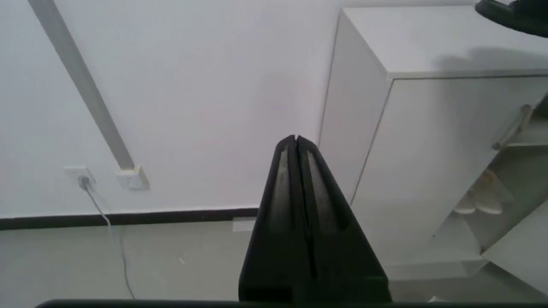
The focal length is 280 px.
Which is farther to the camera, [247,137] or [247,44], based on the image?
[247,137]

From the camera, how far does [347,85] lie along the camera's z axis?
1.707 ft

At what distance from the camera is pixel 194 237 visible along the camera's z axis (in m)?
0.983

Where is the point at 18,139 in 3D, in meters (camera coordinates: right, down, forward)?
(-0.656, -0.049, 0.731)

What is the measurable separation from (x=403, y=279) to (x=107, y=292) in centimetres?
93.4

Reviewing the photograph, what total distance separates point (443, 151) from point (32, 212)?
1.209 m

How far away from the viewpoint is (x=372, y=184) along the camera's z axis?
492mm

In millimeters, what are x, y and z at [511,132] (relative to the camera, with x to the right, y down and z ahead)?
(365, -40, 428)

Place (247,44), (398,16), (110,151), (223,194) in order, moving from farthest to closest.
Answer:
(223,194), (110,151), (247,44), (398,16)

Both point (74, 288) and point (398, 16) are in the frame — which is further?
point (74, 288)

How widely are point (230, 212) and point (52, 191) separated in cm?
55.8

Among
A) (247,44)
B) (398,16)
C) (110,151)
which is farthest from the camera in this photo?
(110,151)

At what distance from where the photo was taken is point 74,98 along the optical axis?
0.652 metres

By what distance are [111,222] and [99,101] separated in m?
0.522

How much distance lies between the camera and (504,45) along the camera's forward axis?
383mm

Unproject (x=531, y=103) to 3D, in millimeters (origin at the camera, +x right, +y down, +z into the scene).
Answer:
(366, -78, 397)

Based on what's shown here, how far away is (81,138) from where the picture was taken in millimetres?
735

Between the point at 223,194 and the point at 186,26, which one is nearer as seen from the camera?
the point at 186,26

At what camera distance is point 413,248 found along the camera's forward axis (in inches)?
28.73

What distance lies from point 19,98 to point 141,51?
1.079 feet

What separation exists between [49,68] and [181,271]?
66.4 centimetres

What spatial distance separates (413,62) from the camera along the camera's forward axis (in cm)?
36.0

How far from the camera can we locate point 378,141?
419 millimetres
